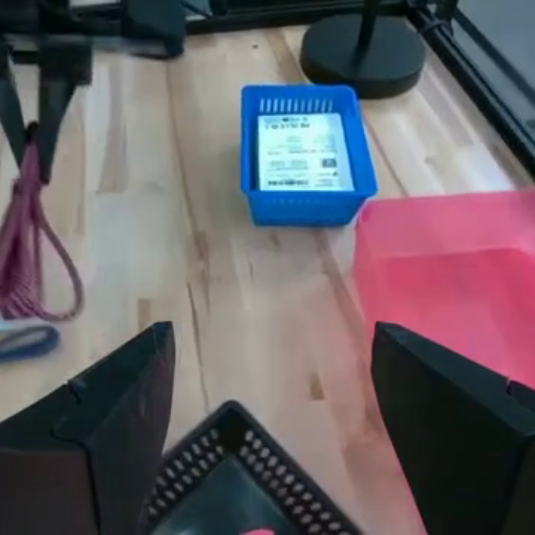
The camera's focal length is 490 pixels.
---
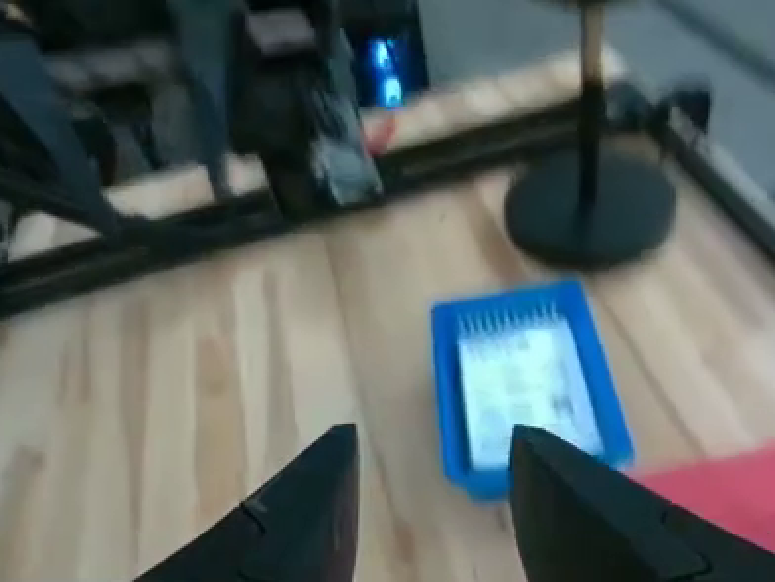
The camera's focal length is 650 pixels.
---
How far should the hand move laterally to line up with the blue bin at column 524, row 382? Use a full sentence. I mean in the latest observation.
The side-to-side move that centers the gripper on the blue bin at column 524, row 382 is 88 mm right.
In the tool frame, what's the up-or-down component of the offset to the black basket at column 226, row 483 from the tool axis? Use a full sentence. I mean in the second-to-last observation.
The gripper-frame vertical offset from the gripper line to the black basket at column 226, row 483 comes out to 190 mm down.
